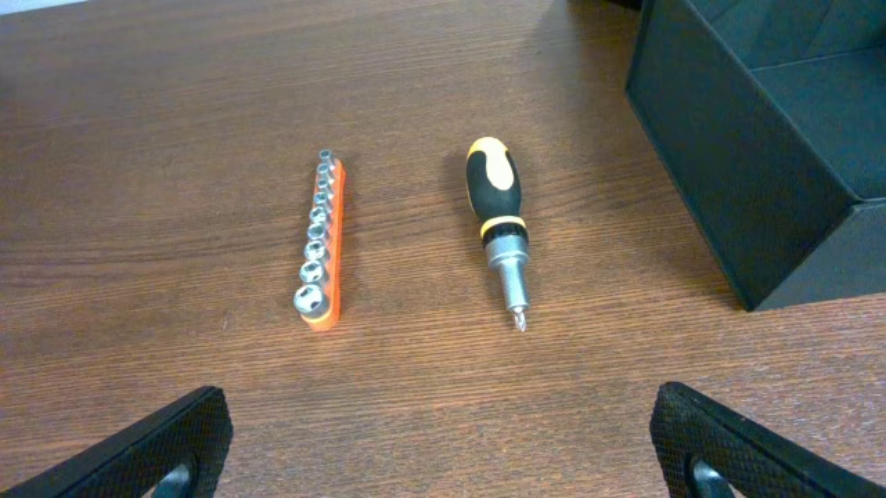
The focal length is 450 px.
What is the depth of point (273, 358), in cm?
23.4
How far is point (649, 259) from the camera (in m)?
0.24
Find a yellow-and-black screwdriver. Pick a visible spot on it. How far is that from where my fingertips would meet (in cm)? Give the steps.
Where the fingertips would meet: pixel (439, 409), depth ≈ 9.5 cm
Yellow-and-black screwdriver: pixel (493, 181), depth ≈ 24.7 cm
Forward = object depth - fingertip depth = 24.7 - 9.5 = 15.2 cm
Right of the fingertips ≈ 2.8 cm
Down from the fingertips ≈ -7.1 cm
Distance = √(forward² + right² + down²) = √(15.2² + 2.8² + (-7.1)²) = 17.0 cm
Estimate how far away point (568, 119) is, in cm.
31.0
